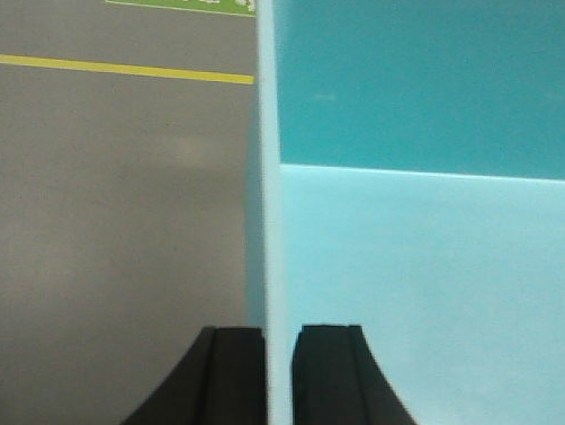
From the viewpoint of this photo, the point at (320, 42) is 197mm away.
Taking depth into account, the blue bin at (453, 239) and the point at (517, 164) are 47mm apart.
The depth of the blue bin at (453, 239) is 234mm.
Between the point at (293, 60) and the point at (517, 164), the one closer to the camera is the point at (293, 60).
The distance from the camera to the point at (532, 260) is 233mm.
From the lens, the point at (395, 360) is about 208mm away.
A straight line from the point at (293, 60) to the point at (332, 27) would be 19mm long.
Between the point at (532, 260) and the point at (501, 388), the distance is 56mm.
